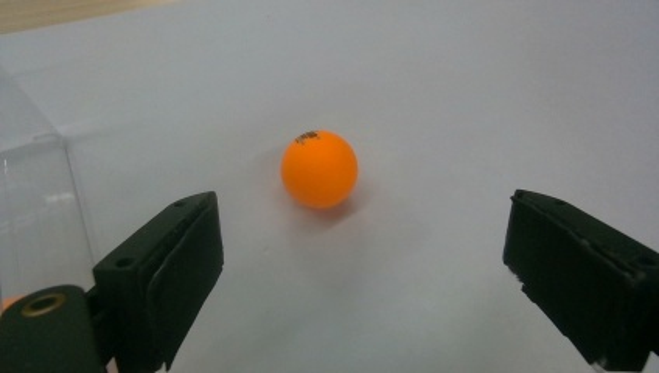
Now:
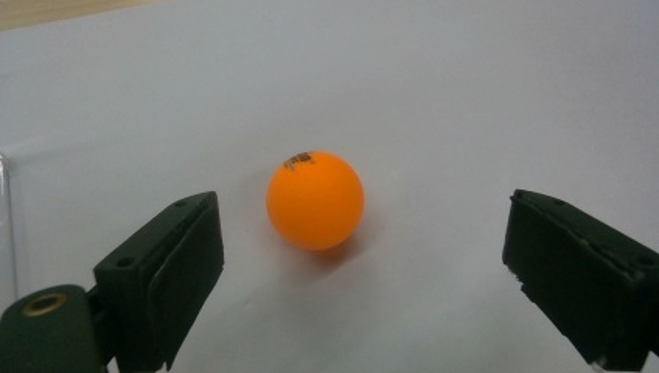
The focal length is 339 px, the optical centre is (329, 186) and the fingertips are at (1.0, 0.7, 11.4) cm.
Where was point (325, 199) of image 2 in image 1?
[328, 167]
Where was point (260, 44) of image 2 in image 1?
[267, 41]
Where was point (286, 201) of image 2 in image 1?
[296, 170]
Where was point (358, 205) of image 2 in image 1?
[353, 175]
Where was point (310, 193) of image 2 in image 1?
[317, 161]
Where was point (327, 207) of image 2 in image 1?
[329, 172]
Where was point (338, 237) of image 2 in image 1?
[336, 199]
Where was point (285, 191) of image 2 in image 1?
[295, 162]
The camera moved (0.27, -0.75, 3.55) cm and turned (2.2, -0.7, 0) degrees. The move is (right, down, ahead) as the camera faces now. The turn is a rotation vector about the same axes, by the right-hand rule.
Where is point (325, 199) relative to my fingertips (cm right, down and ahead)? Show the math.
Same point in image 1: (328, 167)
Lens distortion: small
Corrected for the turn = (328, 167) rotated by (-2.2, 0.7, 0) degrees = (332, 180)
Parallax in y = 180 - 199 = -19 px
Pixels from centre = 180 - 186 = -6 px
Depth = (focal length * move down - pixels from centre * move ahead) / parallax = (339 * (-0.75) - (-6) * 3.55) / (-19) = (-254.25 - (-21.3)) / (-19) = -232.95 / (-19) = 12.3 cm
Right of the camera = (x - centre x) * depth / focal length = (325 - 329) * 12.3 / 339 = -0.1 cm
Down from the camera = (y - centre y) * depth / focal length = (199 - 186) * 12.3 / 339 = 0.5 cm
Offset = (right, down, depth) - fingertips = (-0.1, 0.5, 12.3) - (1.0, 0.7, 11.4) = (-1.1, -0.2, 0.9) cm
Is that point where the fingertips would close? maybe
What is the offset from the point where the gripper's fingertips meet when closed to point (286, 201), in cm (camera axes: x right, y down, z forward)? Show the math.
Same point in image 1: (296, 170)
Lens distortion: small
Corrected for the turn = (296, 170) rotated by (-2.2, 0.7, 0) degrees = (300, 183)
Parallax in y = 183 - 201 = -18 px
Pixels from centre = 183 - 186 = -3 px
Depth = (focal length * move down - pixels from centre * move ahead) / parallax = (339 * (-0.75) - (-3) * 3.55) / (-18) = (-254.25 - (-10.65)) / (-18) = -243.6 / (-18) = 13.5 cm
Right of the camera = (x - centre x) * depth / focal length = (286 - 329) * 13.5 / 339 = -1.7 cm
Down from the camera = (y - centre y) * depth / focal length = (201 - 186) * 13.5 / 339 = 0.6 cm
Offset = (right, down, depth) - fingertips = (-1.7, 0.6, 13.5) - (1.0, 0.7, 11.4) = (-2.7, -0.1, 2.1) cm
Is that point where the fingertips would close? no
